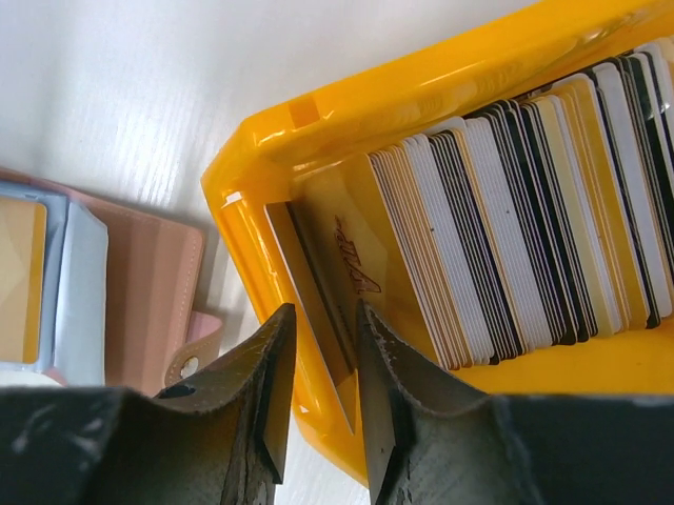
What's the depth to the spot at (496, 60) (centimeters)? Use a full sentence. In this image, the depth of the spot at (496, 60) is roughly 10 cm.
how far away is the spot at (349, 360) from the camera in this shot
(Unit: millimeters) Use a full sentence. The z-distance from the camera to the spot at (349, 360) is 178 mm.
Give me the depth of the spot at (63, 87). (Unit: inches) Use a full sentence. The spot at (63, 87) sits 8 in from the camera.
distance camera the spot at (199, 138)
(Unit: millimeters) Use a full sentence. Relative to the camera, the spot at (199, 138) sits at a depth of 190 mm.
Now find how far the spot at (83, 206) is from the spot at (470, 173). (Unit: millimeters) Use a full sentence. The estimated distance from the spot at (83, 206) to the spot at (470, 173) is 176 mm.
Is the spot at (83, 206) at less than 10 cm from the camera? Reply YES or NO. NO
